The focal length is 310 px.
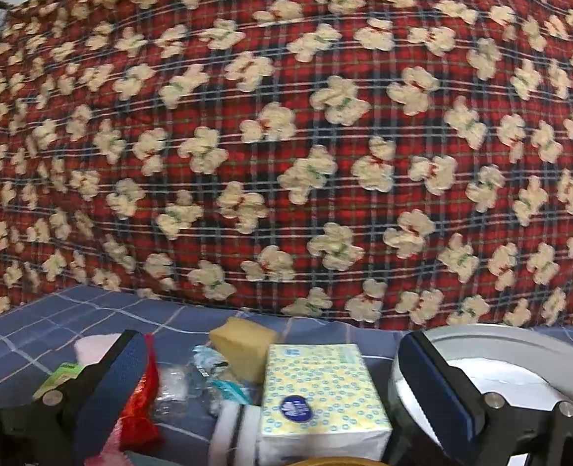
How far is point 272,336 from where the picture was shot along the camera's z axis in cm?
31.2

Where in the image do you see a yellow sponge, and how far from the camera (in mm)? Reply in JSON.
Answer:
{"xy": [244, 345], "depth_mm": 297}

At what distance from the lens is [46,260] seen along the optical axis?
56.1 centimetres

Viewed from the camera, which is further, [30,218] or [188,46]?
[30,218]

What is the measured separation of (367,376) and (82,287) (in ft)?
1.852

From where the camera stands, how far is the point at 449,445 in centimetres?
6.2

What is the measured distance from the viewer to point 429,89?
37.3cm

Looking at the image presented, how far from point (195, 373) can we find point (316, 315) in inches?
9.09

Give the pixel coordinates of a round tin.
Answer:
[517,400]

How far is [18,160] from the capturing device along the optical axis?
542mm

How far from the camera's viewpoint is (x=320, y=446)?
0.171m

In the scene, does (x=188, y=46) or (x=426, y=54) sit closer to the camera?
(x=426, y=54)

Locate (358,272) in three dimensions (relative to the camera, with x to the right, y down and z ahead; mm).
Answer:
(107, 59, 444)

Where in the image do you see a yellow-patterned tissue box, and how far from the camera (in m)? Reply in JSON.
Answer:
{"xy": [321, 400], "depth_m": 0.204}

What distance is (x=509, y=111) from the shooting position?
370 millimetres

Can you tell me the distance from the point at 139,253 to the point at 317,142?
350 mm

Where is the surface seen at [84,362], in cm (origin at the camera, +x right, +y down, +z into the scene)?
(-21.2, 13.5, 24.8)

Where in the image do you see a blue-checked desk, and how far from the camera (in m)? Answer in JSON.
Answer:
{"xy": [170, 320], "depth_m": 0.432}

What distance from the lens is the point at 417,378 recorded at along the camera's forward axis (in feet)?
0.296

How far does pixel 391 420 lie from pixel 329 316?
28.6 cm

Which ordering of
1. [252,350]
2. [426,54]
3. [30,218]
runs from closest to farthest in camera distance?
1. [252,350]
2. [426,54]
3. [30,218]
